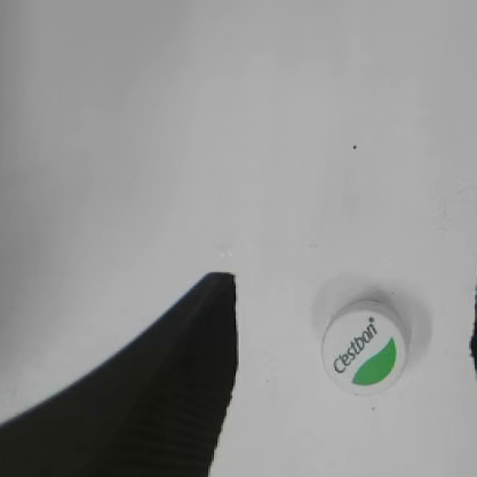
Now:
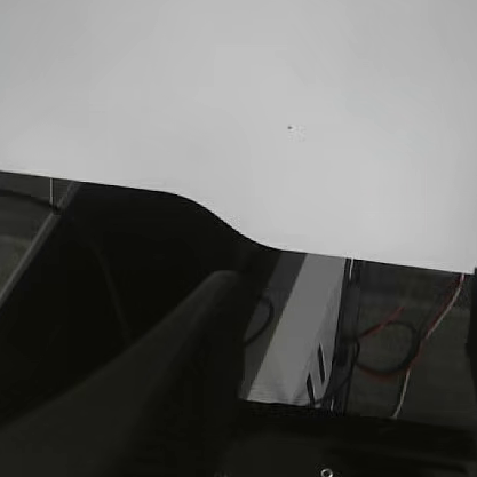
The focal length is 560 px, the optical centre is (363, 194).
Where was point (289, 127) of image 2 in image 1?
out of view
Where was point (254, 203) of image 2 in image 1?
out of view
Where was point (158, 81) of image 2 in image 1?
out of view
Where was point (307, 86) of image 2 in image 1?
out of view
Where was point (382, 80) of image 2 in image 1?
out of view
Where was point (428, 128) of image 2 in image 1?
out of view
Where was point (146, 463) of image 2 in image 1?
on the gripper
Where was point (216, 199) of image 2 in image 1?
out of view
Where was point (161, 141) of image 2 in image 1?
out of view
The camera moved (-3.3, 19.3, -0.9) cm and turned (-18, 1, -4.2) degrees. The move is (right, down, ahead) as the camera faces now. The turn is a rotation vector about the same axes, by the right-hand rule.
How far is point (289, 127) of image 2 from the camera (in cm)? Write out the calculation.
Same point in image 1: out of view, so can't triangulate
Depth ~ 28.8 cm
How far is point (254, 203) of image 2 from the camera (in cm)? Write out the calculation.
Same point in image 1: out of view, so can't triangulate
Depth ~ 30.4 cm
